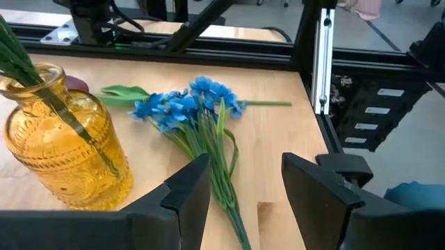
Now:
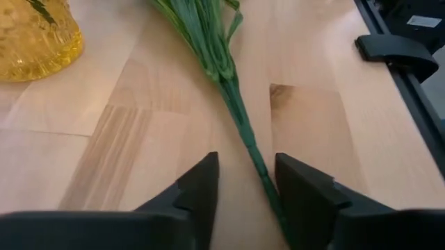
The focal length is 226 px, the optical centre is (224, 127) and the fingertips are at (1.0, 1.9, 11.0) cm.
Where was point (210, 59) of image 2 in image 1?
[220, 194]
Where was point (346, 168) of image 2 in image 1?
out of view
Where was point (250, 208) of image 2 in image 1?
out of view
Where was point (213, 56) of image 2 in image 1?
[222, 192]
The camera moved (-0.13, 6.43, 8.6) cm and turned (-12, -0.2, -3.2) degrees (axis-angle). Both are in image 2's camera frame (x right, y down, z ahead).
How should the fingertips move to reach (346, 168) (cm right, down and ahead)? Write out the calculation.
In image 1: out of view, so can't triangulate
Depth ≈ 11.8 cm
Right of the camera = (x - centre x) · depth / focal length = (346 - 224) · 11.8 / 226 = 6.4 cm
Down from the camera = (y - centre y) · depth / focal length = (168 - 127) · 11.8 / 226 = 2.1 cm
From the fingertips = (right, down, depth) - fingertips = (6.4, 2.1, 11.8) - (1.0, 1.9, 11.0) = (5.4, 0.2, 0.8) cm
Between the fingers? no
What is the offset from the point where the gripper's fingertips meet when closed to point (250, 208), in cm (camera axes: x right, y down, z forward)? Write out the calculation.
In image 1: out of view, so can't triangulate
Depth ≈ 10.2 cm
Right of the camera = (x - centre x) · depth / focal length = (250 - 224) · 10.2 / 226 = 1.2 cm
Down from the camera = (y - centre y) · depth / focal length = (208 - 127) · 10.2 / 226 = 3.7 cm
From the fingertips = (right, down, depth) - fingertips = (1.2, 3.7, 10.2) - (1.0, 1.9, 11.0) = (0.2, 1.8, -0.8) cm
Between the fingers? maybe
